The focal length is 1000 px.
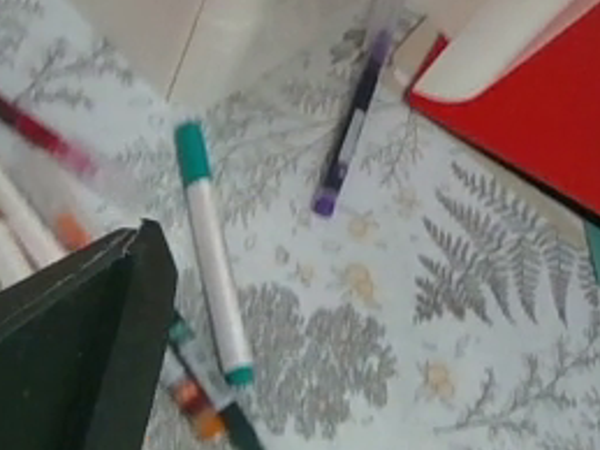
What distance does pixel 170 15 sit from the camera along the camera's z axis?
0.433 meters

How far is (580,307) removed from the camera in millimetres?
507

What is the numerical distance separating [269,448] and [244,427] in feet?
0.055

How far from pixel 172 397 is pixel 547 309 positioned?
0.190 metres

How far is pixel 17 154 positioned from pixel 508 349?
24.2 cm

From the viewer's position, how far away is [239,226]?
474 mm

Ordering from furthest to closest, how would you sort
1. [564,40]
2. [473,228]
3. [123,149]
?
[564,40], [473,228], [123,149]

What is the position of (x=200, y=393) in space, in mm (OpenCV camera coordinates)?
(-38, 68, 432)

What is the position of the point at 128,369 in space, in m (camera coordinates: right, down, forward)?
(-0.021, 0.018, 0.138)

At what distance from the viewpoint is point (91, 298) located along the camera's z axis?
0.125 metres

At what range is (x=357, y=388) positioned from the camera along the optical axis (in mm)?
459

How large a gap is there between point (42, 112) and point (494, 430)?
0.252 m

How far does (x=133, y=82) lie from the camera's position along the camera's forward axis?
48.5 centimetres

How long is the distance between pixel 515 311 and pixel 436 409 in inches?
2.65

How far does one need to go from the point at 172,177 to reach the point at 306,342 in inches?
3.81

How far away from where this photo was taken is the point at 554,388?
48.6 centimetres

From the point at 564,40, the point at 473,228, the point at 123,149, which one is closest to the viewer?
the point at 123,149

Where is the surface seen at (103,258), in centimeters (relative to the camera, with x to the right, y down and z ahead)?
(-2.4, 0.4, 13.3)

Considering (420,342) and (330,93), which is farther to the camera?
(330,93)

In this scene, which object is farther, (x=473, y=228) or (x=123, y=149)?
(x=473, y=228)

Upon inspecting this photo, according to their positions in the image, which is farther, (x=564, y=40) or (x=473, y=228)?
(x=564, y=40)

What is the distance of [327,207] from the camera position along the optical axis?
483mm

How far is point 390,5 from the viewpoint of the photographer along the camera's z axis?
546 mm
